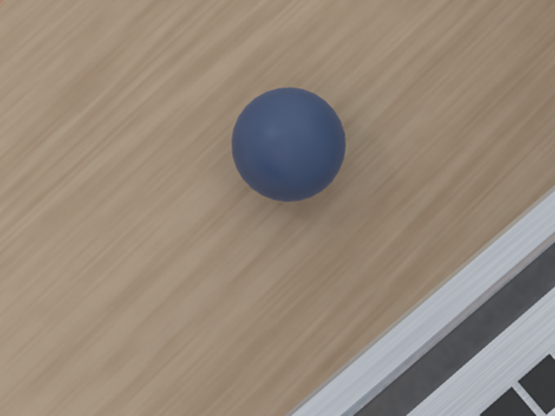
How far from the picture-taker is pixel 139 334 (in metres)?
0.429

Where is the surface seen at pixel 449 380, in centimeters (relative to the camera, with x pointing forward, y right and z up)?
(41.8, 6.4, -6.4)

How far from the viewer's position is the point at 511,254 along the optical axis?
0.724ft

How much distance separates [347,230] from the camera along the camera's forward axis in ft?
1.436

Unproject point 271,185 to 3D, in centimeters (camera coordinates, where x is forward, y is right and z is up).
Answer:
(40.7, -0.2, 0.8)

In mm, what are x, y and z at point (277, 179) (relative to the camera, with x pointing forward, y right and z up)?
(404, 0, 10)

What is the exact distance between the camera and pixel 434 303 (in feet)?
0.719

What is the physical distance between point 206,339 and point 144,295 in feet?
0.096

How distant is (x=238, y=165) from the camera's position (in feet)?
1.358

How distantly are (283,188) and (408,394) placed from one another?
0.419ft

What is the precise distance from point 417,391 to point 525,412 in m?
0.113

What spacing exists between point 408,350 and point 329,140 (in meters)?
0.195

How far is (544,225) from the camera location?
0.222 m

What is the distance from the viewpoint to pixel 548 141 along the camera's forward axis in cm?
44.6

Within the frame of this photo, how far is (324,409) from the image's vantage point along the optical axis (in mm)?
215

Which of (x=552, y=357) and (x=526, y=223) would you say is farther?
(x=552, y=357)

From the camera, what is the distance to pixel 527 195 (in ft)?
1.450

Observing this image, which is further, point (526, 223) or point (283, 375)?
point (283, 375)

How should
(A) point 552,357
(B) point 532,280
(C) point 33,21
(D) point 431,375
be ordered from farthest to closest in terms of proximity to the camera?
(C) point 33,21 → (A) point 552,357 → (D) point 431,375 → (B) point 532,280

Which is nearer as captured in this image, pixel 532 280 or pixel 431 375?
pixel 532 280

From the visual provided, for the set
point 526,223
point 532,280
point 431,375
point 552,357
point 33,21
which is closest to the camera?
point 526,223

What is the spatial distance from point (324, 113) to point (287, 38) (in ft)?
0.180
